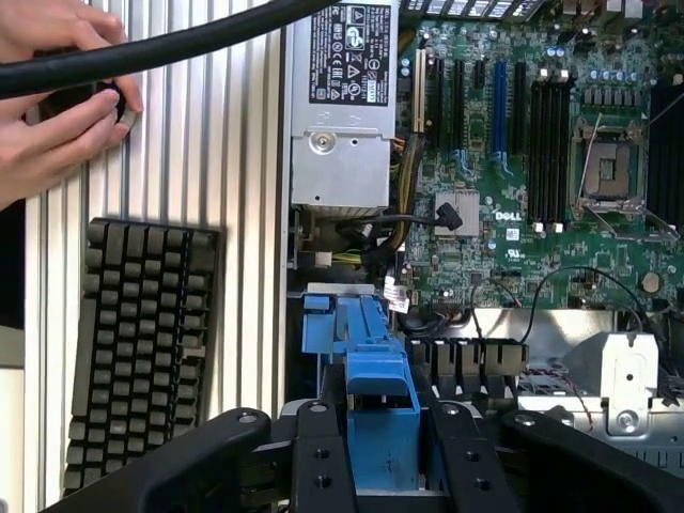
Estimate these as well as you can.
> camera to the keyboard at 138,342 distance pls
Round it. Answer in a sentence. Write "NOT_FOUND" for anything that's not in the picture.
The camera is 40 cm from the keyboard at 138,342.
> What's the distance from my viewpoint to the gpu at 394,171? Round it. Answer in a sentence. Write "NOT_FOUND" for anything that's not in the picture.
NOT_FOUND
